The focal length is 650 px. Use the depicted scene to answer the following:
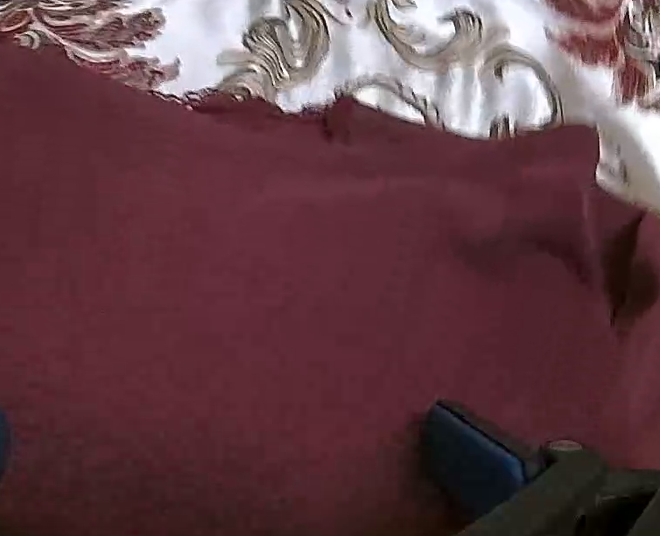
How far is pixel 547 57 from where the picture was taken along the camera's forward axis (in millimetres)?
321

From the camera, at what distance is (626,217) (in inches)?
8.98

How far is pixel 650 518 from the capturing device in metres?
0.074

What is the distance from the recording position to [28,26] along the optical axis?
0.937ft

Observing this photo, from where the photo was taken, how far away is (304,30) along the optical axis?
1.075ft

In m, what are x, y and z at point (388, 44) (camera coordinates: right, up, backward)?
(0.034, 0.120, -0.337)

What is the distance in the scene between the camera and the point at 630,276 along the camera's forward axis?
0.668 ft

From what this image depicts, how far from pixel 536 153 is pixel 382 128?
0.230 feet

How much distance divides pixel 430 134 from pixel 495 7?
4.93 inches

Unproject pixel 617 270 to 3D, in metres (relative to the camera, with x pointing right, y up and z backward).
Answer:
(0.101, -0.001, -0.211)

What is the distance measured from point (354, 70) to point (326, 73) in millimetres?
15

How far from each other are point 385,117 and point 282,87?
0.051m

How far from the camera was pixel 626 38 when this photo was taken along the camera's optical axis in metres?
0.341

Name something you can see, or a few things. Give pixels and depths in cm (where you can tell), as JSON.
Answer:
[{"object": "white floral bedspread", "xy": [429, 33], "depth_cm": 34.2}, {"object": "dark maroon garment", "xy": [122, 261]}]

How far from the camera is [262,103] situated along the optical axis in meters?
0.287
